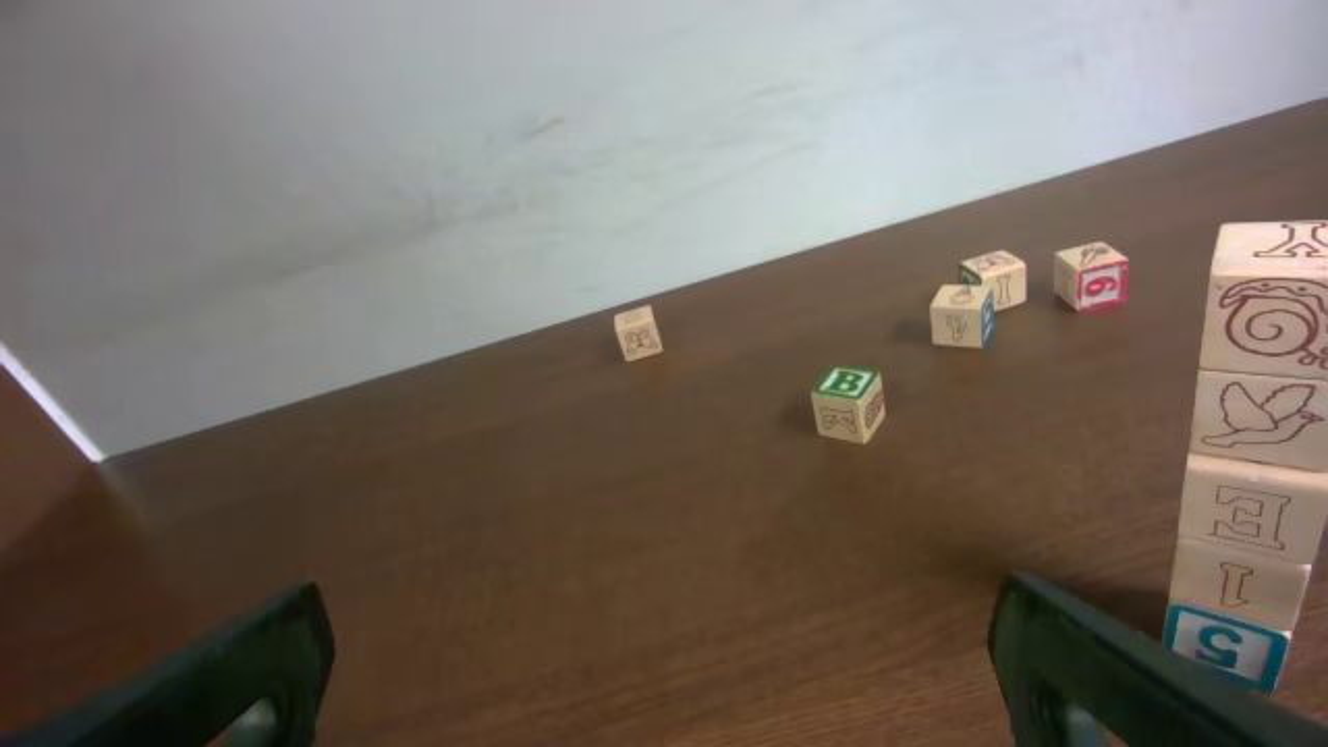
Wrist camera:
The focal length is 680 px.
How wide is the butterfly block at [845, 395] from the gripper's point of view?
About 4.1 cm across.
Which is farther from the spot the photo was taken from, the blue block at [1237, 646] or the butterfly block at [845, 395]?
That would be the butterfly block.
